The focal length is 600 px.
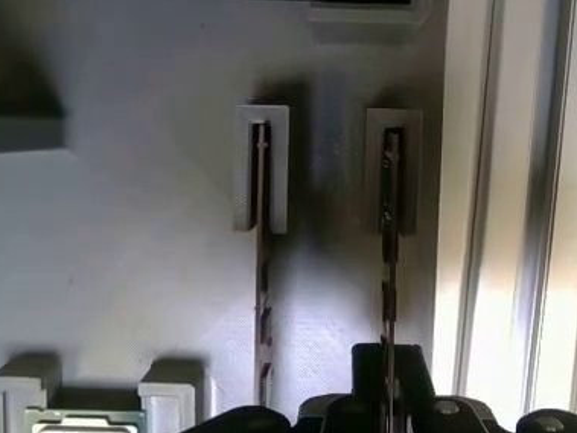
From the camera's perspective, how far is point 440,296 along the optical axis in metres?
0.19

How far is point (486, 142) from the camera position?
0.598 ft

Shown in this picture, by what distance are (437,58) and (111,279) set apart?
0.12 metres

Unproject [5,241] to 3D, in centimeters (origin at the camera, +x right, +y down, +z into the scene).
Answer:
(-8.8, 0.7, 19.7)

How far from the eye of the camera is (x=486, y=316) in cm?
19.2

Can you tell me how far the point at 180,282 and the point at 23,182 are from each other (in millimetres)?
57

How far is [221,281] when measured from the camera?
0.19 meters

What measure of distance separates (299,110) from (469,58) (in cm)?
5.5

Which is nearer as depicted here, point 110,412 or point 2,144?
point 2,144

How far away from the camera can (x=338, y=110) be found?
18.0 centimetres

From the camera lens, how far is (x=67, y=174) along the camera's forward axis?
191mm

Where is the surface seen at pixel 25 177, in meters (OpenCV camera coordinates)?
(-0.081, -0.012, 0.193)

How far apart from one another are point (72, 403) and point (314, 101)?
12.0cm

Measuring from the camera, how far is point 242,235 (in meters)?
0.19

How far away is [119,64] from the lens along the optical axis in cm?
18.4

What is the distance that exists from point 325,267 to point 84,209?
0.251 feet

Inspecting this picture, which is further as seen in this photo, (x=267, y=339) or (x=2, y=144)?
(x=267, y=339)

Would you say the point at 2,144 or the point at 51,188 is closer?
the point at 2,144

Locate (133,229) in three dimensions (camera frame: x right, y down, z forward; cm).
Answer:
(-4.8, 0.4, 19.2)

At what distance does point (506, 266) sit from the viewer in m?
0.19

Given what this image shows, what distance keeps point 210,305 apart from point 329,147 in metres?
0.06
